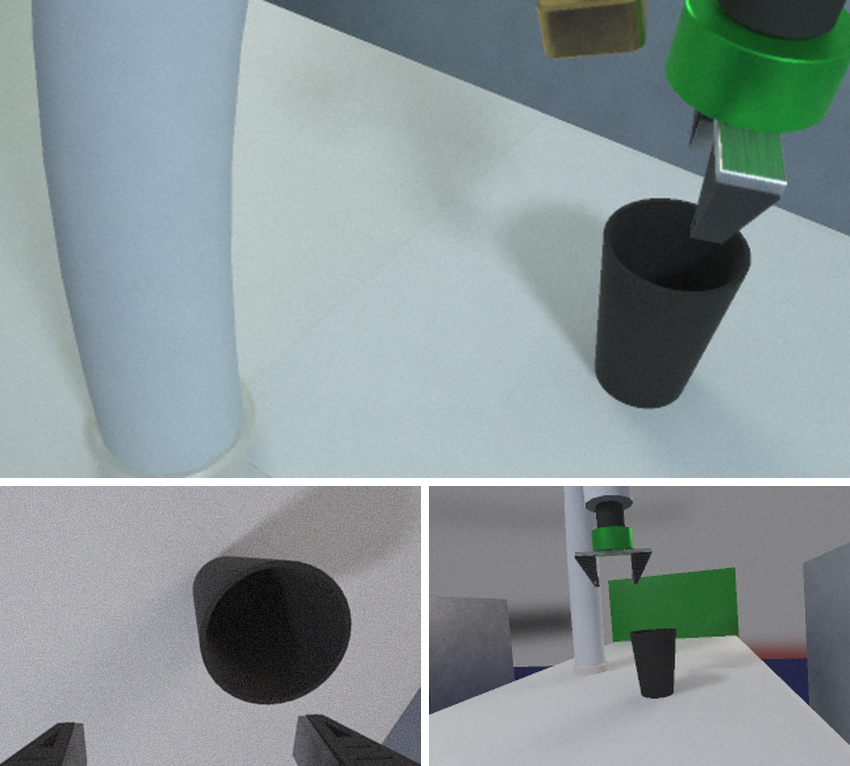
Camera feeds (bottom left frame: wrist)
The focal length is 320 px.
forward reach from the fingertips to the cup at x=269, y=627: 5.7 in.
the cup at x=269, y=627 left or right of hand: Right.
